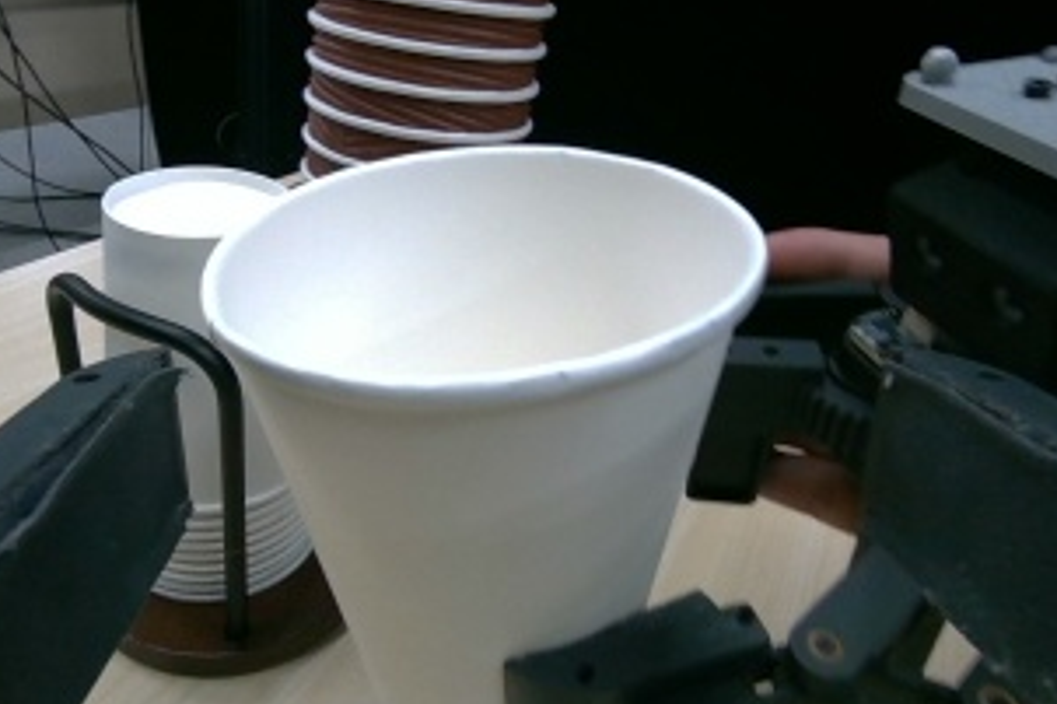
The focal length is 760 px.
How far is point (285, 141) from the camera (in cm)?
143.8
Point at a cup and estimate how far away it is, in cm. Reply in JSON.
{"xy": [477, 302], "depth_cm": 13.4}
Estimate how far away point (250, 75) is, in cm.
136.8
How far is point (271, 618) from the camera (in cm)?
25.7
